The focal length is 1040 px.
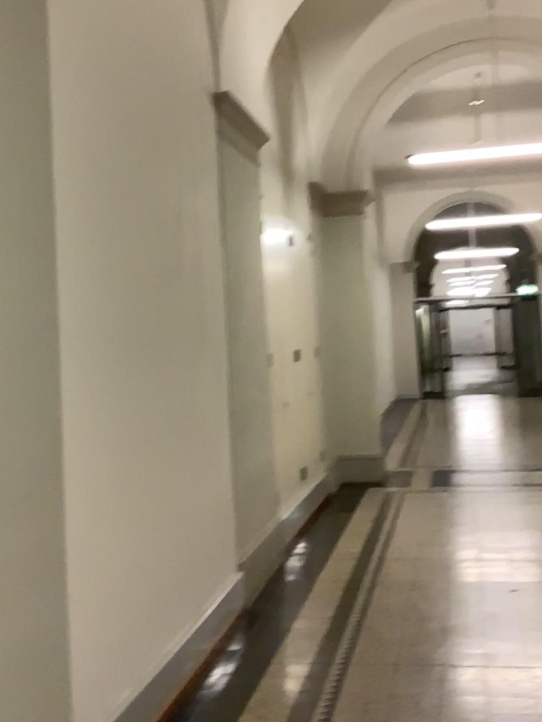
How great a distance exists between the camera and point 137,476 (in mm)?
4279

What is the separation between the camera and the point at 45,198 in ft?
11.5

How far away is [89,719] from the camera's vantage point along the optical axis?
3840 mm

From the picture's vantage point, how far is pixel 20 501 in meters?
3.24

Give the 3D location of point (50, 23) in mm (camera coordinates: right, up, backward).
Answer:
(-771, 1171, -3496)

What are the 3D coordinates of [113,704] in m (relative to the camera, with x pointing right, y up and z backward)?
(-0.57, -1.24, -3.90)

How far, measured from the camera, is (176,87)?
4547 millimetres

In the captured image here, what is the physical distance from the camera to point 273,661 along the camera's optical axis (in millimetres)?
4950

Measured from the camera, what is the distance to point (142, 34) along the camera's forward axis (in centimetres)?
453

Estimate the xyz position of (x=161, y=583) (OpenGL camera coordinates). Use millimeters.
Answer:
(-460, -928, -4469)

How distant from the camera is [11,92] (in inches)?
126

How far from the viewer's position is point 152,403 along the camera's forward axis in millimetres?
4433
